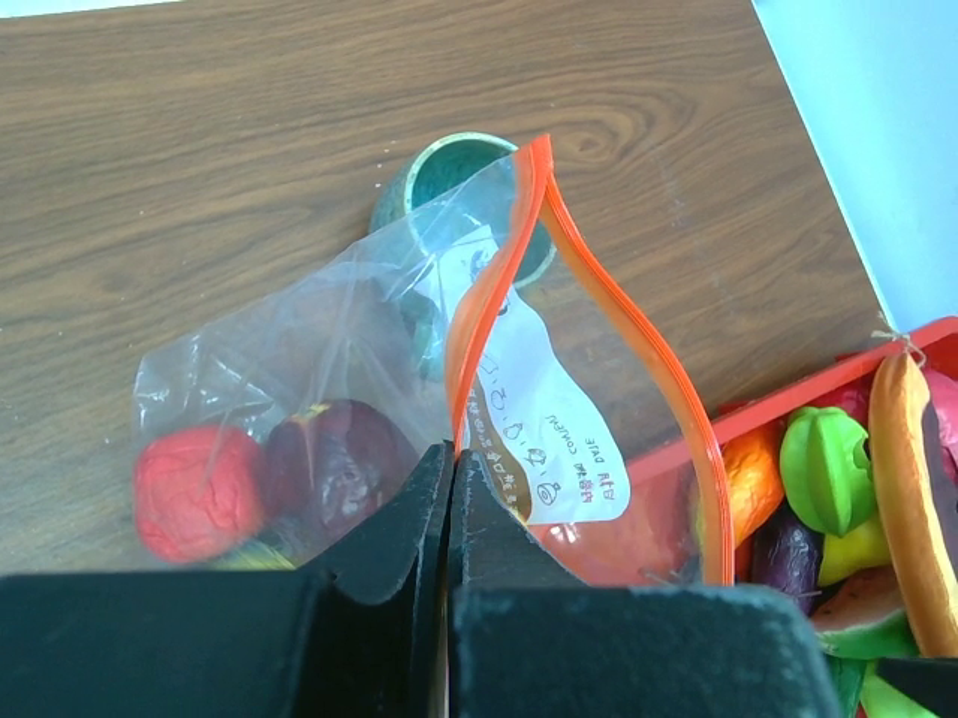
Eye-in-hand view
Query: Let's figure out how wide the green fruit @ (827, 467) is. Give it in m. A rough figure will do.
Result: 0.06
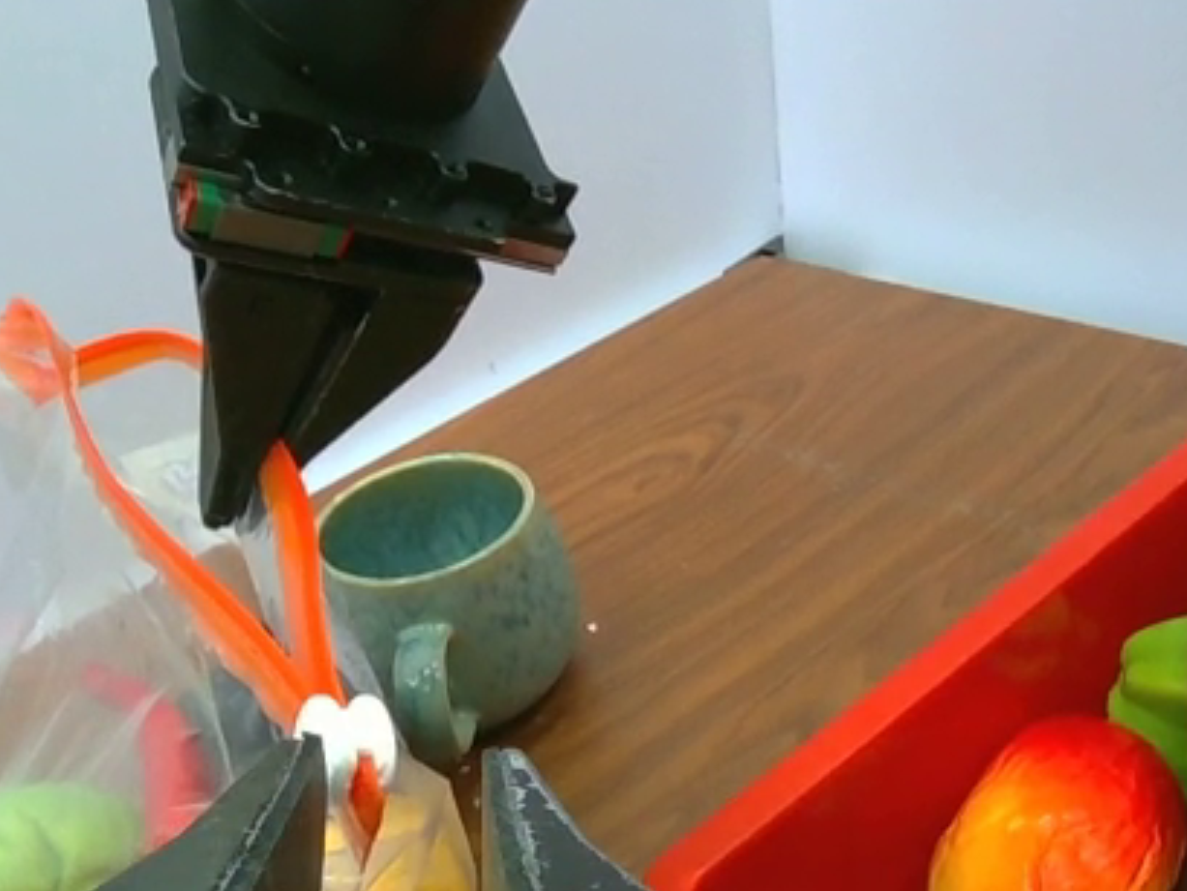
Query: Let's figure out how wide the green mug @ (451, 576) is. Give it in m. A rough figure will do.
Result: 0.09
